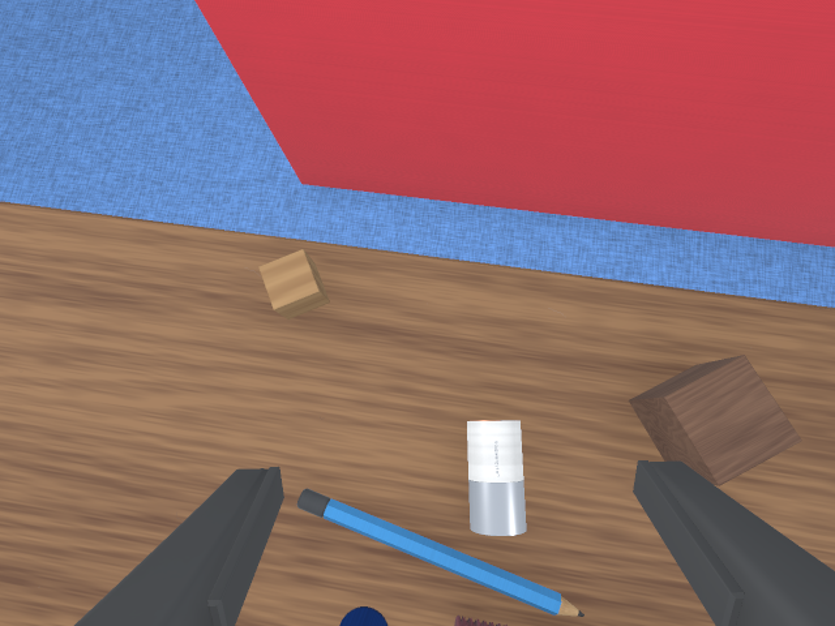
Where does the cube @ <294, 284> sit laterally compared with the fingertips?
I need to move sideways to line up with the cube @ <294, 284>, and the move is 71 millimeters left.
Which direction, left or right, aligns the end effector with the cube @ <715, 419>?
With respect to the fingers, the cube @ <715, 419> is located on the right.
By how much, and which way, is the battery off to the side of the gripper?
I need to move sideways to line up with the battery, and the move is 28 millimeters right.
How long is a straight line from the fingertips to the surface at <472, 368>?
The surface at <472, 368> lies roughly 161 millimeters from the fingertips.
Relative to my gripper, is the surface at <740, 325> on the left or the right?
The lateral correction needed for the surface at <740, 325> is to the right.
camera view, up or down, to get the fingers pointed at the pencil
Aiming the end effector at the pencil requires, in the camera image, a move down.
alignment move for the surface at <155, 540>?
To aim the arm at the surface at <155, 540>, jog it 140 millimeters left and 128 millimeters down.
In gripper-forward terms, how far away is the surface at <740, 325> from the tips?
The remaining forward travel before the fingers are even with the surface at <740, 325> is 159 millimeters.
